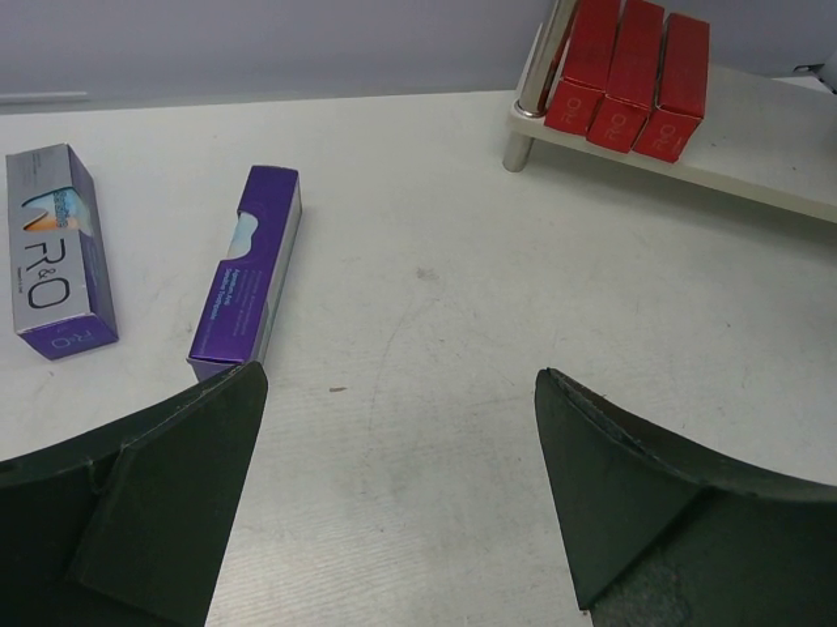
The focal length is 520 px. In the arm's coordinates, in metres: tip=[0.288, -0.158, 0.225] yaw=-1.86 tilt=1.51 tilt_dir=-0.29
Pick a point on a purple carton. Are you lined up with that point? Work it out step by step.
Purple carton: pixel (246, 261)
Where the gripper would land if lowered vertically: (373, 543)
Error right in the image ≈ -0.105 m
Error up in the image ≈ 0.175 m
Image right, in the arm's axes = (cos(yaw), sin(yaw)) = (cos(-1.86), sin(-1.86)) = (-0.285, -0.958)
Image up, in the arm's axes = (-sin(yaw), cos(yaw)) = (0.958, -0.285)
Move = error right * image right + error up * image up = -0.105 * (-0.285, -0.958) + 0.175 * (0.958, -0.285) = (0.198, 0.051) m
New position = tip + move = (0.288, -0.158) + (0.198, 0.051) = (0.486, -0.107) m
Length of the move = sqrt(0.198^2 + 0.051^2) = 0.204 m
Lined up (within 0.02 m)? 0.204 >= 0.02, so no
